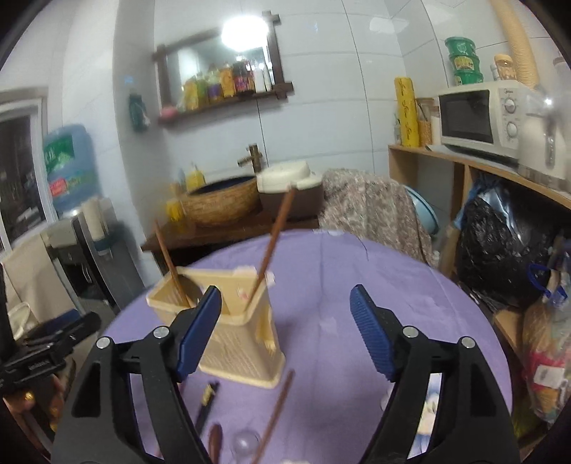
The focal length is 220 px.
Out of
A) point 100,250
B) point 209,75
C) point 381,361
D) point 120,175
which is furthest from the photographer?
point 209,75

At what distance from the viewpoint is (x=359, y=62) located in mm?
895

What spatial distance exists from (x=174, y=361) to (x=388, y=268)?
1.479 feet

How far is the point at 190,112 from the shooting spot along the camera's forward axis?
951 millimetres

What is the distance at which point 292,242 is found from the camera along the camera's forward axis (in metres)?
0.588

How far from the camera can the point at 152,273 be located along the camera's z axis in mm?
981

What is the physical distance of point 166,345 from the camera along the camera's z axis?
66mm

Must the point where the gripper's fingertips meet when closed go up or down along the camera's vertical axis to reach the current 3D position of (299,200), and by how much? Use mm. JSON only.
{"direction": "up", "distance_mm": 140}

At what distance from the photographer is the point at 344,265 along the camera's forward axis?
471 millimetres

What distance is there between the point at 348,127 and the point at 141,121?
107.0 cm

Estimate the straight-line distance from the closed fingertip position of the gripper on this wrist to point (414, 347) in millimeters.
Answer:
82

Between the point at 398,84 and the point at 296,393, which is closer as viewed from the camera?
the point at 296,393

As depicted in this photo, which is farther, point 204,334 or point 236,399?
point 236,399

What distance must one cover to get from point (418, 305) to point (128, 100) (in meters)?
1.335

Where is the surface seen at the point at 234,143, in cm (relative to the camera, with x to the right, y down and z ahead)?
(-28.0, -48.0, 110.9)

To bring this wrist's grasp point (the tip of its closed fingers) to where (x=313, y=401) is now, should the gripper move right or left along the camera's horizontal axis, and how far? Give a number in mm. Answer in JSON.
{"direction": "right", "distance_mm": 35}

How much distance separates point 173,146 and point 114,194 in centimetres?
46.8

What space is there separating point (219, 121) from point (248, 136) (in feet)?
0.614

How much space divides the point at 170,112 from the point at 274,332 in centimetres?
119.0

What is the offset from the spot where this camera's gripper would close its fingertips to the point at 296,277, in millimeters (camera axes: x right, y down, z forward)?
(21, 63, 339)

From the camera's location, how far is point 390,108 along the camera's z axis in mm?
997

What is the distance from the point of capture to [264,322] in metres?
0.228

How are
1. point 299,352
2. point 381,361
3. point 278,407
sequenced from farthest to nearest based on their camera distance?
1. point 299,352
2. point 278,407
3. point 381,361

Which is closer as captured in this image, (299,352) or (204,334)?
(204,334)

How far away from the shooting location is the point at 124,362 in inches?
2.18

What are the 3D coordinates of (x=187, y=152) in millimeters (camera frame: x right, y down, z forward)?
(-565, -457, 1122)

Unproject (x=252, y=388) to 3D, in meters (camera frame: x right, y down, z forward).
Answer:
(-0.046, 0.220, 0.247)
